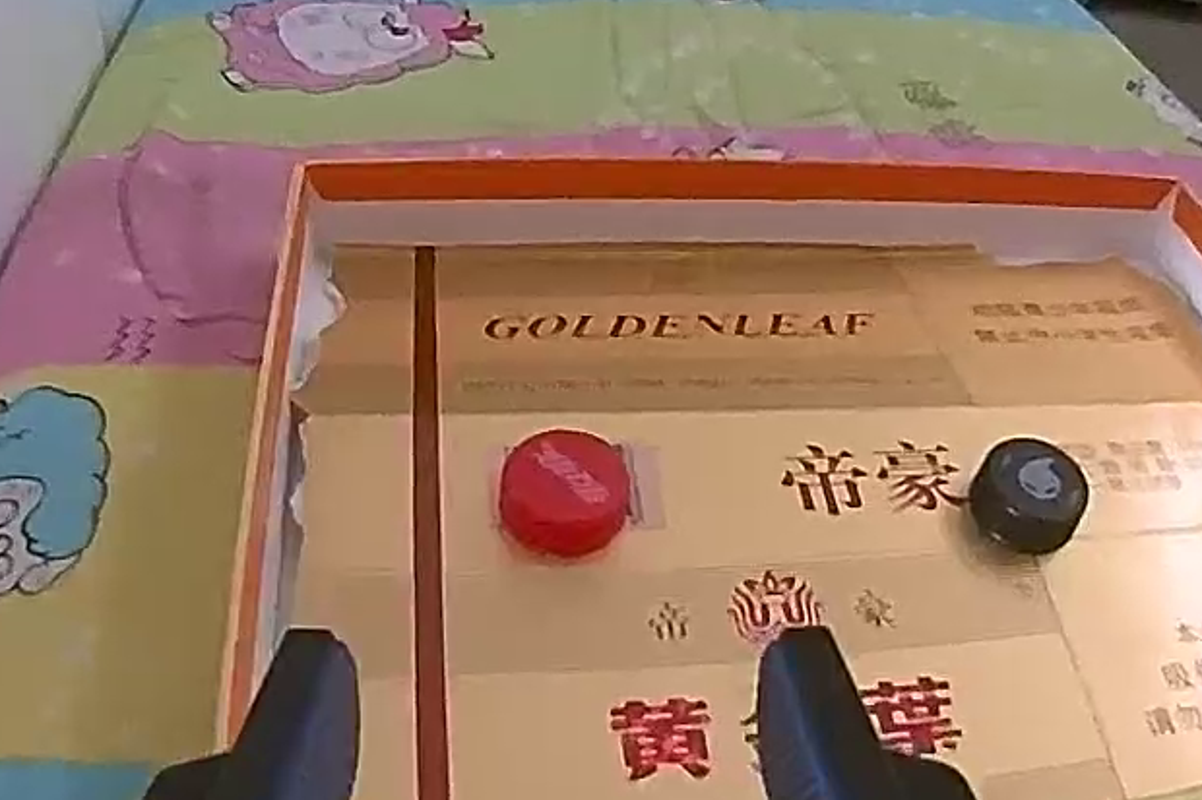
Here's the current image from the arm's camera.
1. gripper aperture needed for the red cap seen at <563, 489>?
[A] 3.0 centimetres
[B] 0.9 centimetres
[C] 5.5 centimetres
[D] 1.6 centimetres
A
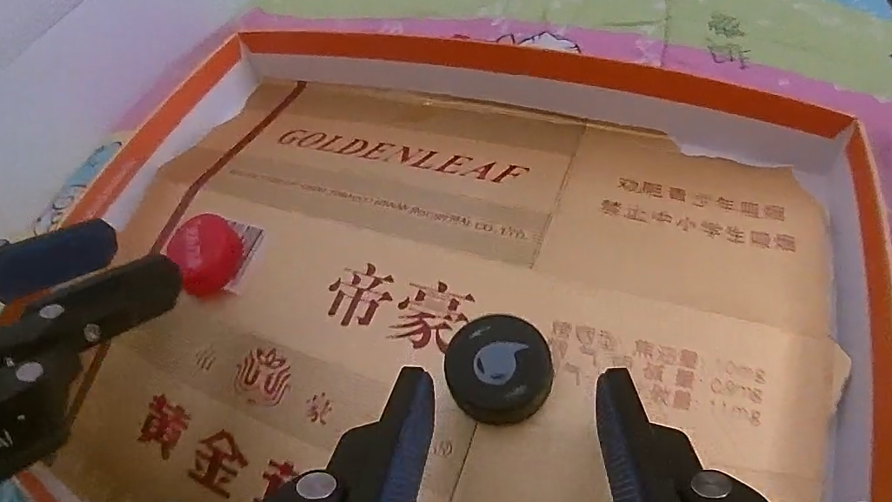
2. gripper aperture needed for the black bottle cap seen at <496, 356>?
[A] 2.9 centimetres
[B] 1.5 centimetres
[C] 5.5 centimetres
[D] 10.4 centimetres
A
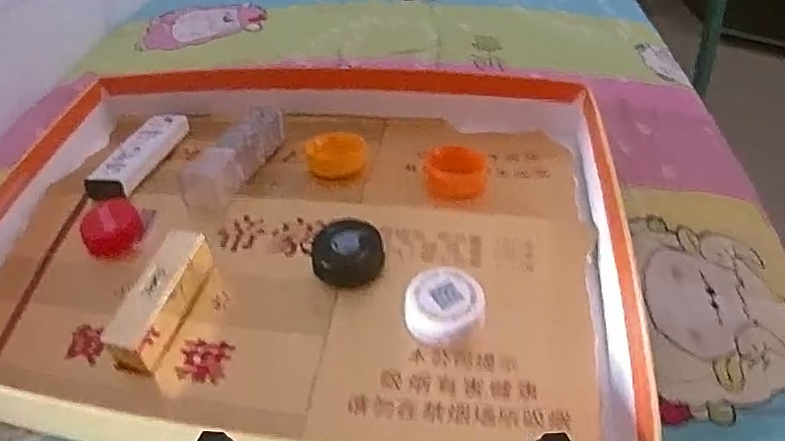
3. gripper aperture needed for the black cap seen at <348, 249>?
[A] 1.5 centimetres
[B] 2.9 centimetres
B
